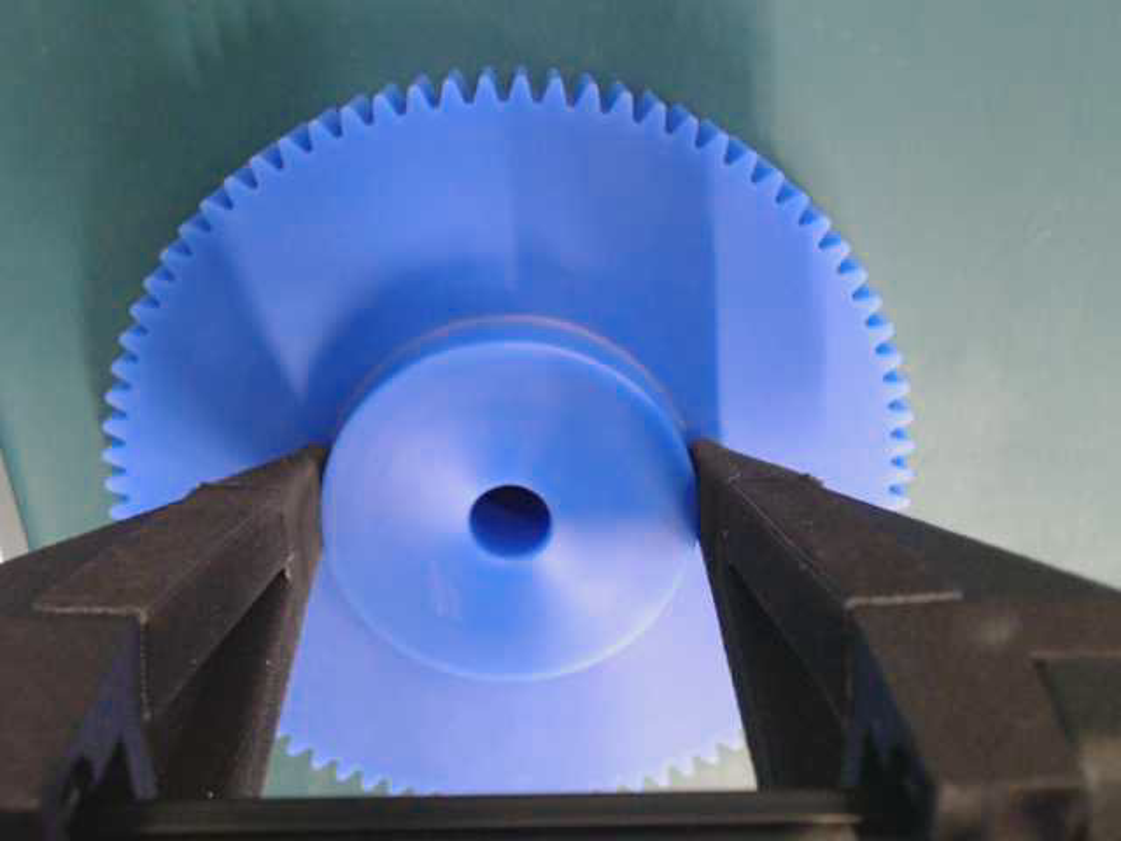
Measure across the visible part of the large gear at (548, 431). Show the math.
Physical size ≈ 12.4 cm
Edge pixels: (111, 440), (908, 424)
Size in pixels = √((908 − 111)² + (440 − 424)²) = 797 px
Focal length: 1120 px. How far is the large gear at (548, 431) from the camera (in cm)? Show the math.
Depth = focal length × physical size ÷ size in pixels = 1120 × 12.4 ÷ 797 = 17.4 cm
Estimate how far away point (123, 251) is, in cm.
17.4
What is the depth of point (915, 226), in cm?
17.4
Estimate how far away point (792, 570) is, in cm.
11.2
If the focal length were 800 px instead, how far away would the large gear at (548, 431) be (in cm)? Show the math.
Depth = focal length × physical size ÷ size in pixels = 800 × 12.4 ÷ 797 = 12.4 cm
